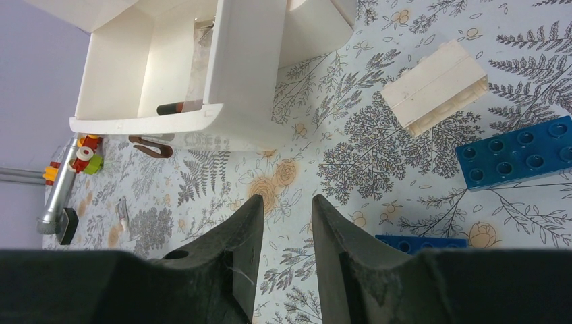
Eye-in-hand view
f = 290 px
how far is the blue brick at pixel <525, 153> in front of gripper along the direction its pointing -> roughly 4.2 centimeters
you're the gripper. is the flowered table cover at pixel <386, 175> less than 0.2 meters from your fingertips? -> yep
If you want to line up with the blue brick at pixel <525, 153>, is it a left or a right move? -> right
